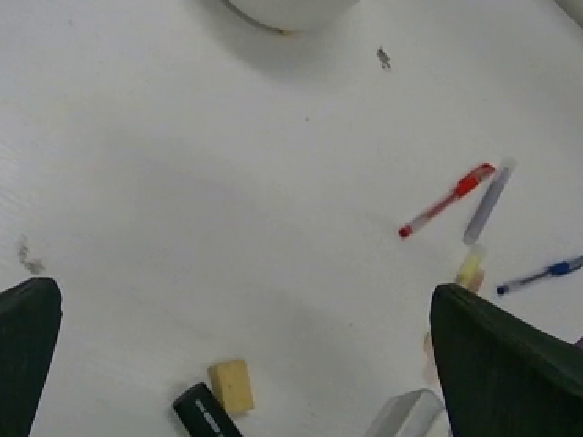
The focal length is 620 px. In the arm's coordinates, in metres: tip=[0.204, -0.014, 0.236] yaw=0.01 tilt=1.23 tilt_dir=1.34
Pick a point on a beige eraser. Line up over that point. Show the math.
Beige eraser: at (230, 376)
Going straight down, the gripper lands at: (22, 346)
Offset right in the image ≈ 0.125 m
Offset up in the image ≈ -0.014 m
Image right, in the arm's axes = (cos(yaw), sin(yaw)) = (cos(0.01), sin(0.01)) = (1.000, 0.010)
Image up, in the arm's axes = (-sin(yaw), cos(yaw)) = (-0.010, 1.000)
Move = offset right × image right + offset up × image up = 0.125 × (1.000, 0.010) + (-0.014) × (-0.010, 1.000) = (0.125, -0.013) m
Goal = tip + move = (0.204, -0.014) + (0.125, -0.013) = (0.329, -0.027) m
Length of the move = √(0.125² + (-0.013)²) = 0.126 m
Lined up to begin with (within 0.02 m)? 0.126 ≥ 0.02, so no
